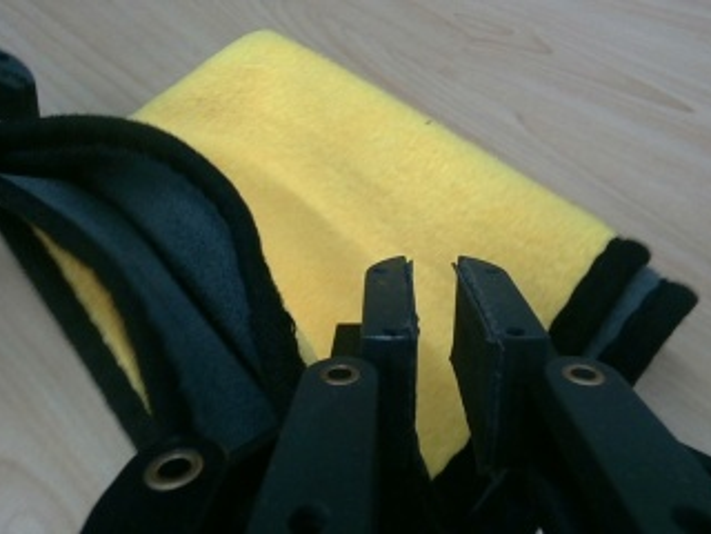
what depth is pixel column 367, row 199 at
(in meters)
around 0.159m
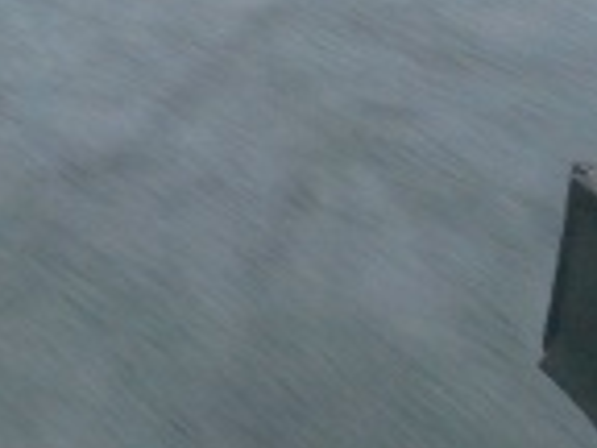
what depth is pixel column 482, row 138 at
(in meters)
around 0.189m
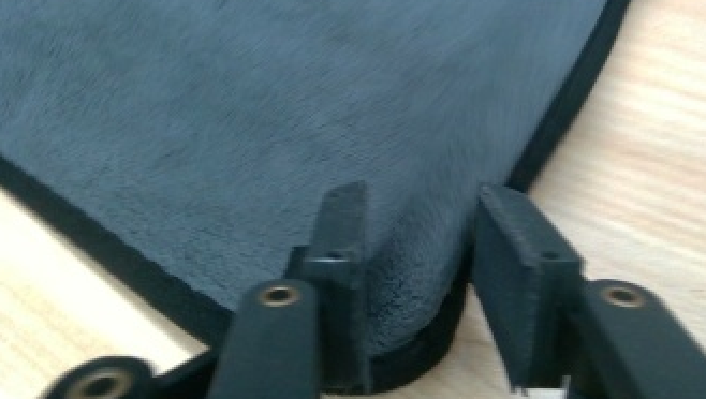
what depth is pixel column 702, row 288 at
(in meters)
around 0.120m
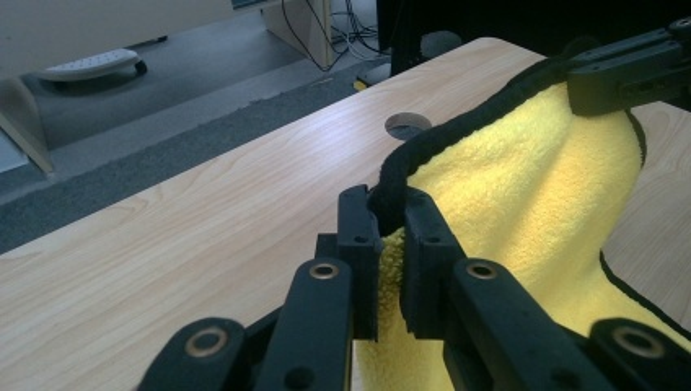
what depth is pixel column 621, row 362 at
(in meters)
around 0.051m
